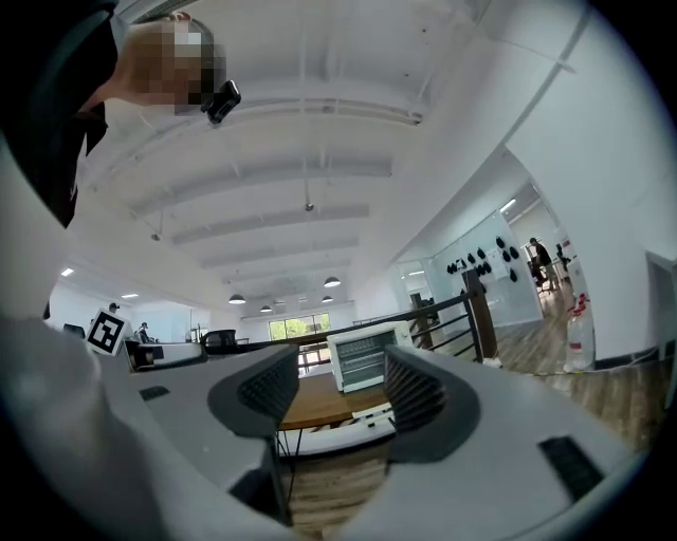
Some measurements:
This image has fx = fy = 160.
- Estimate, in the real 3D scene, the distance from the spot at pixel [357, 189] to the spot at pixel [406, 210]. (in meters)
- about 1.27 metres
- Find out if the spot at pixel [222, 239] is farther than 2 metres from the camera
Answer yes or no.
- yes
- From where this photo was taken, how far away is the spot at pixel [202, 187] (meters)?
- about 2.27 metres
